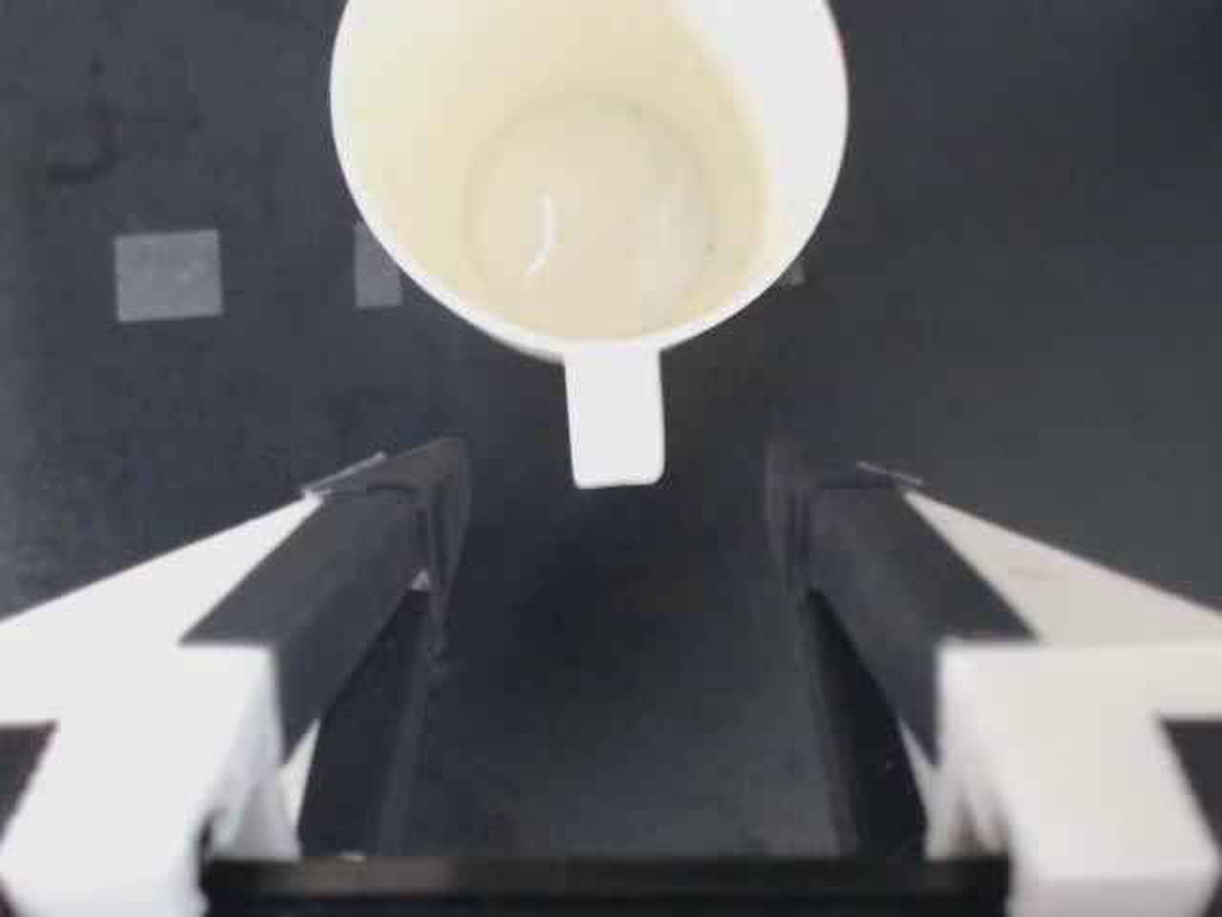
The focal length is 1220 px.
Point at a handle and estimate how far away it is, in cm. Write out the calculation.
Pixel: (615, 409)
Edge pixels: (567, 420), (662, 414)
Apparent span = √((662 − 567)² + (420 − 414)²) = 95 px
Actual span ≈ 1.6 cm
Depth = focal length × actual span ÷ apparent span = 1220 × 1.6 ÷ 95 = 20.5 cm
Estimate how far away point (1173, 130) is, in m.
0.28
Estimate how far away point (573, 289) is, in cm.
26.9
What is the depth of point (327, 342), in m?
0.27
